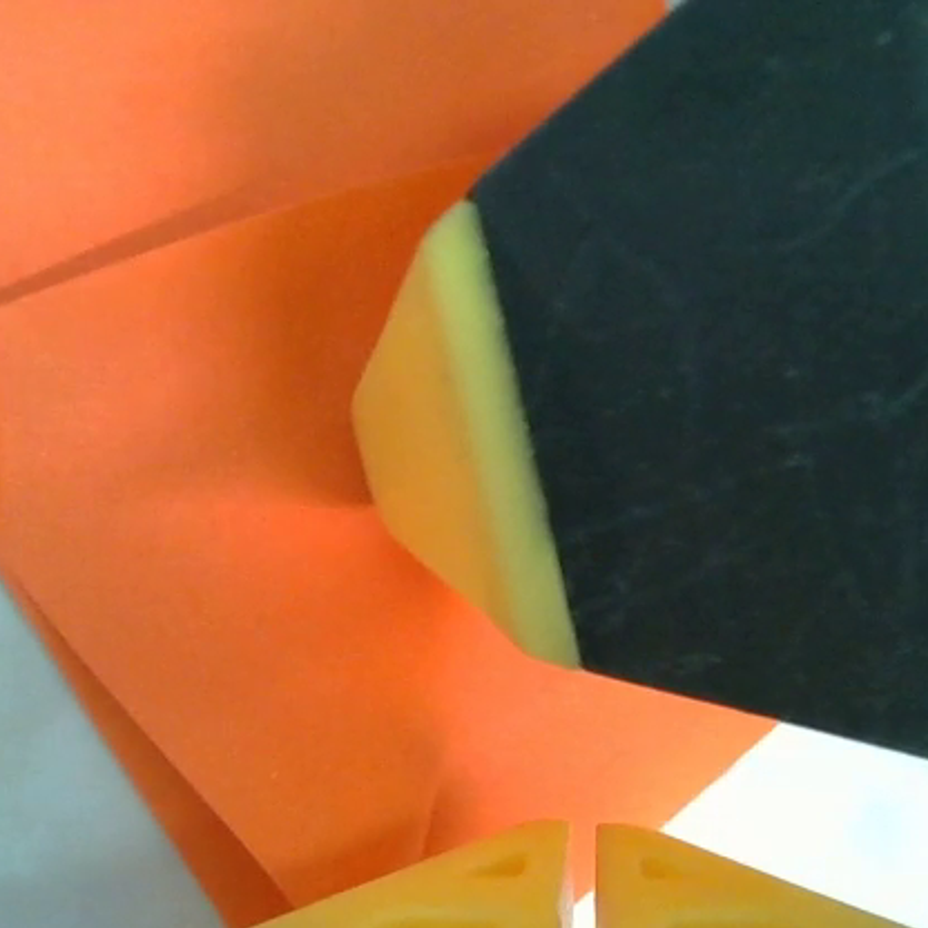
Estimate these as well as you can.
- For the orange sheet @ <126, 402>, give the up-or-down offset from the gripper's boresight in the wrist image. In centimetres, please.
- up: 4.7 centimetres
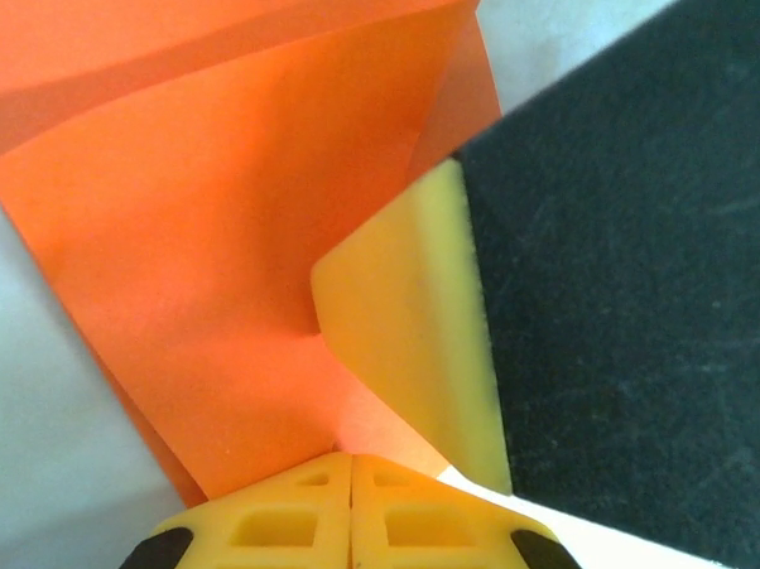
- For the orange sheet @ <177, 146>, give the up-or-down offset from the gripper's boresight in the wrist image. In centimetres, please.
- up: 6.0 centimetres
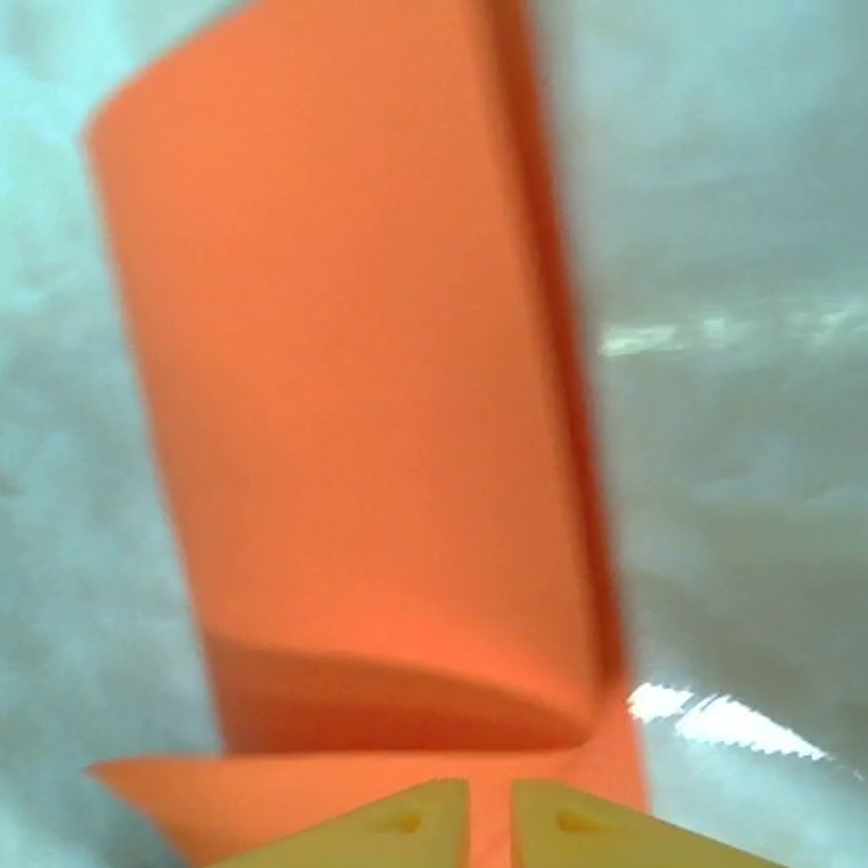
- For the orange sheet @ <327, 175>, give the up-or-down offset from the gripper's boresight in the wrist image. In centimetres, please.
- up: 6.4 centimetres
